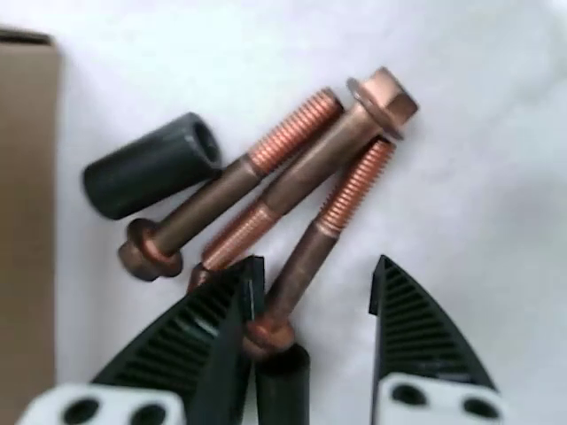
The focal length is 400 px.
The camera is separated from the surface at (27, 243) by 11.6 centimetres.
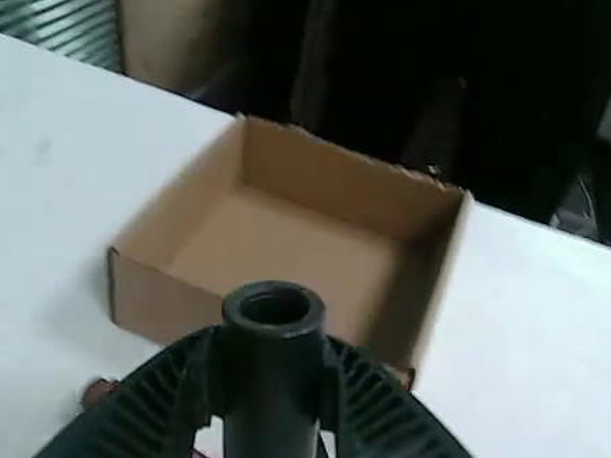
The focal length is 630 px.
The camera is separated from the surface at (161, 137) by 46.3 centimetres.
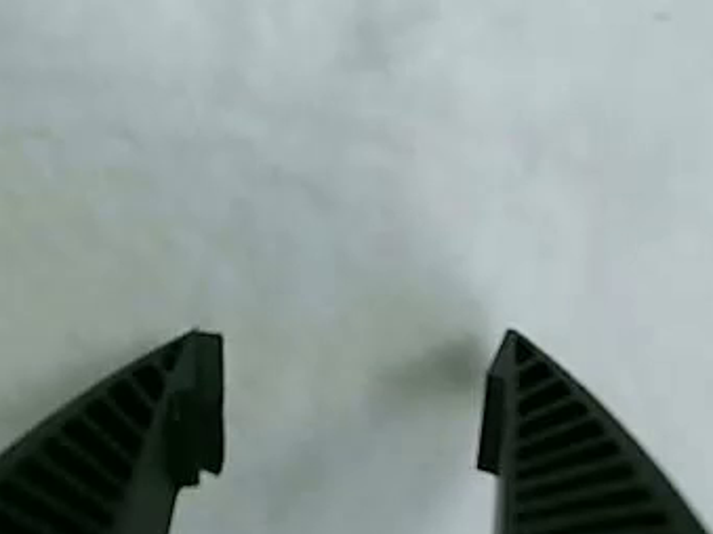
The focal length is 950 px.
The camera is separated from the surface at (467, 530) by 13.4 centimetres.
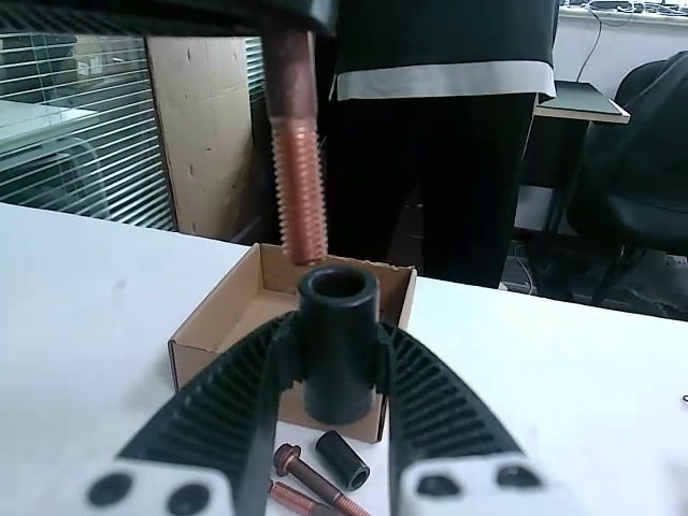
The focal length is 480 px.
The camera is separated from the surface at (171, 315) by 43.2 centimetres.
